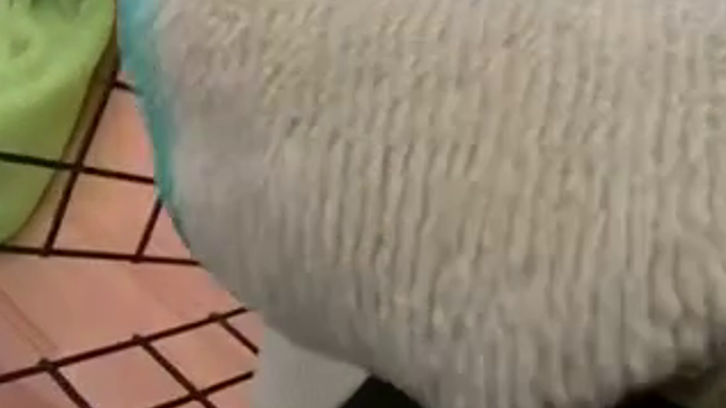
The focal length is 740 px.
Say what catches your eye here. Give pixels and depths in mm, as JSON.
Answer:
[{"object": "sage towel", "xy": [640, 179], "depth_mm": 73}]

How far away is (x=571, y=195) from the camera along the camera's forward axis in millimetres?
74

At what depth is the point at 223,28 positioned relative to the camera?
0.279 feet

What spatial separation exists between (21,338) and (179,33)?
31.7 centimetres

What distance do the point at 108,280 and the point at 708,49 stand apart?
0.292 m

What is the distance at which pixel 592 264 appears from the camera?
7.2 cm

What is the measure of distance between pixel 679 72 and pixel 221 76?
1.97 inches

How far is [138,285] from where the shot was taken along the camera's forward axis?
1.032 ft

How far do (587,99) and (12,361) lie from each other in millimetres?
354

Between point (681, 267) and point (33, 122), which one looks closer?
point (681, 267)

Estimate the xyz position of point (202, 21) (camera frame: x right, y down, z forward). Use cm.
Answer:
(-1.8, -2.0, 8.6)

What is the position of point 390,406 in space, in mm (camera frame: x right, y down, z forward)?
(3, 21, 75)

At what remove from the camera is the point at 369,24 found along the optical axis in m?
0.081

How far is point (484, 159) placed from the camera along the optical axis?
76 mm

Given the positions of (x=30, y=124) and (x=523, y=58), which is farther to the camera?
(x=30, y=124)

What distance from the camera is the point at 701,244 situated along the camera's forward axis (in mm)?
70

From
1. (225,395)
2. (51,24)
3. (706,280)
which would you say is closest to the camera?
(706,280)

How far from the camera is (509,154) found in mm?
76
